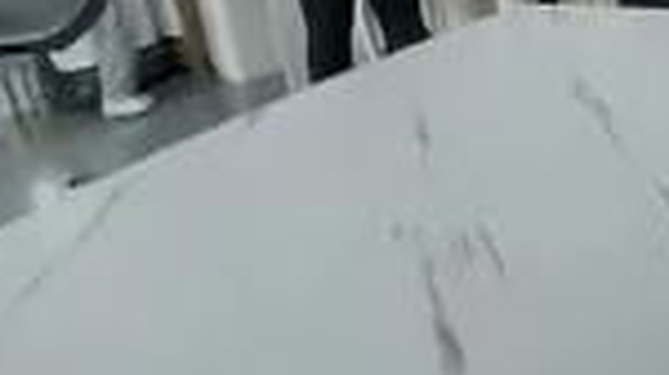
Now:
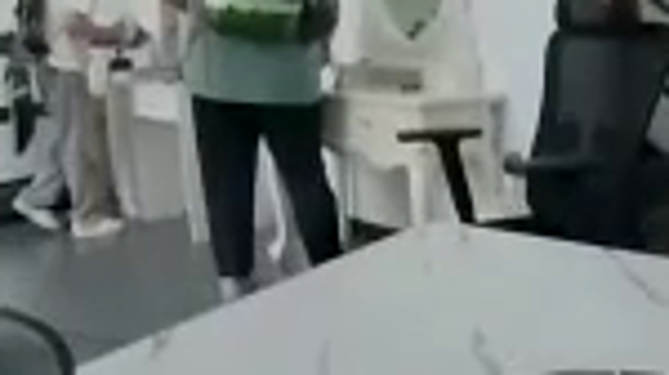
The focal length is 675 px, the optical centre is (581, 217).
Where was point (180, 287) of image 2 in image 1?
hidden
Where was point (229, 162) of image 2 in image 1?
[318, 9]
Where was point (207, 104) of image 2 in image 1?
out of view
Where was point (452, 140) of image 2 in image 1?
out of view
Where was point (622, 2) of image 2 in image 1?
out of view
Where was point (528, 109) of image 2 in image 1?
out of view
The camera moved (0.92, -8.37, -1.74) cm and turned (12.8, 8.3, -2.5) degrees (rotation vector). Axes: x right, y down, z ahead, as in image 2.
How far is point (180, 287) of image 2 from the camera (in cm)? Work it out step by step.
In image 1: hidden, so can't triangulate
Depth: about 251.9 cm
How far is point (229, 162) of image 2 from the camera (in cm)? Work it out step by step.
In image 1: (318, 9)
Lens distortion: too large to triangulate
Depth: about 207.2 cm
